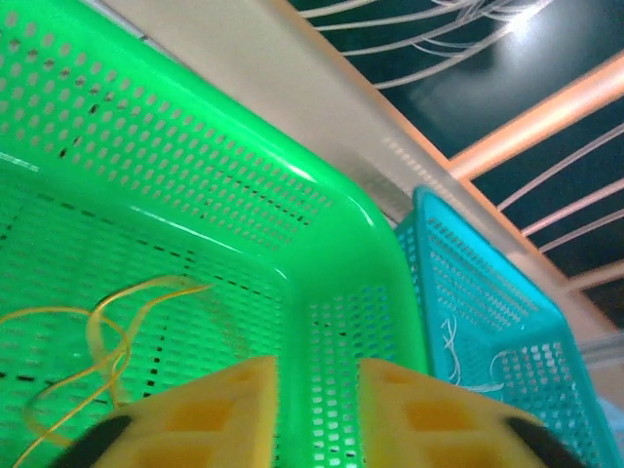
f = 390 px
How far are you from the green basket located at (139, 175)? Measure from the fingertips. (in inches) Roughly is fine. Format: JSON
Answer:
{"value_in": 8}
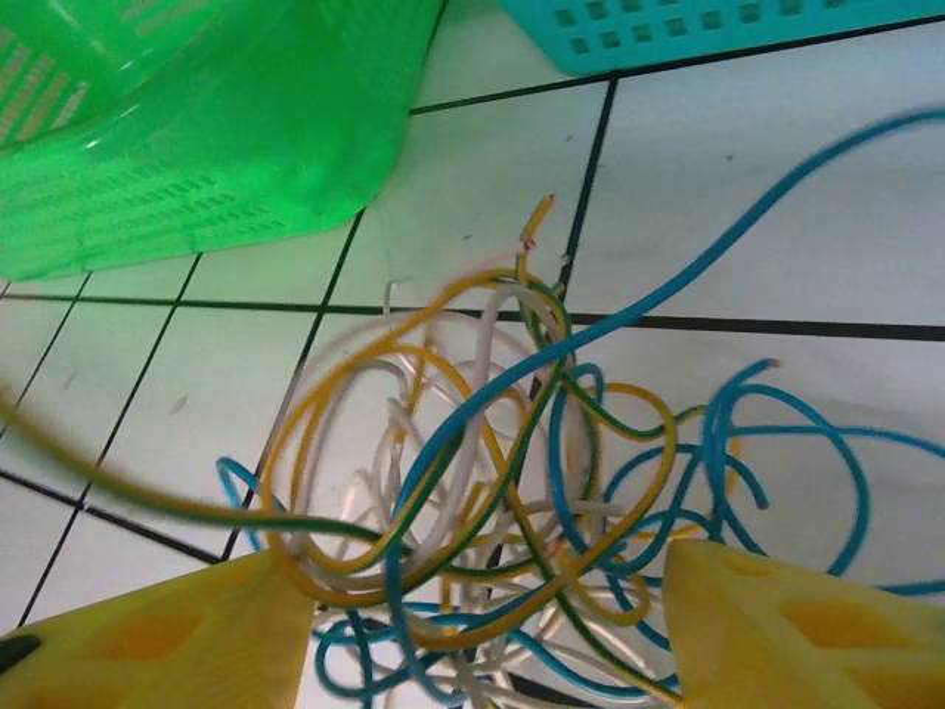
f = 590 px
How far are you from the blue basket located at (588, 36)? Measure from the fingertips. (in inches) Roughly is fine. Format: JSON
Answer:
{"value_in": 7}
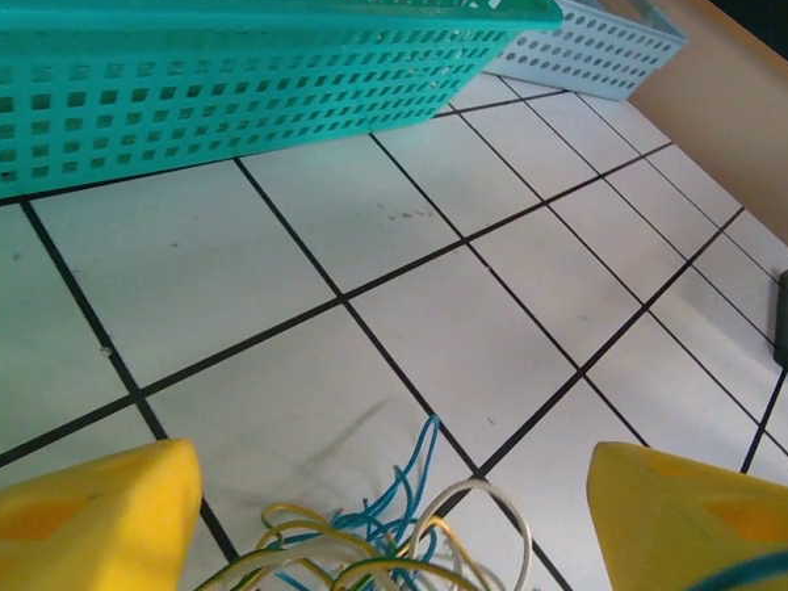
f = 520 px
How far are you from the teal basket located at (114, 68)? Measure from the fingertips. (in inches) Roughly is fine. Format: JSON
Answer:
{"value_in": 6}
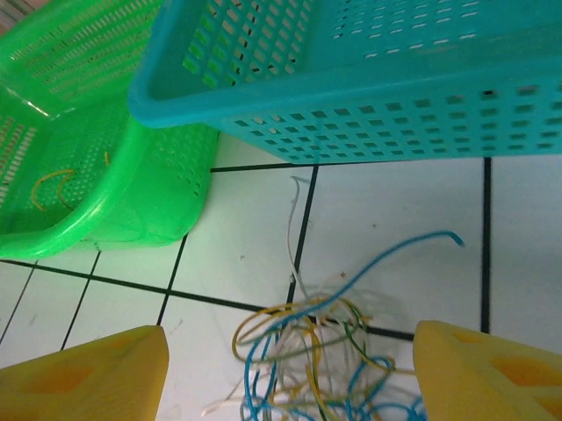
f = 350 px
How far are you from the blue basket located at (319, 81)? Measure from the fingertips. (in inches) Roughly is fine. Format: JSON
Answer:
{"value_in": 3}
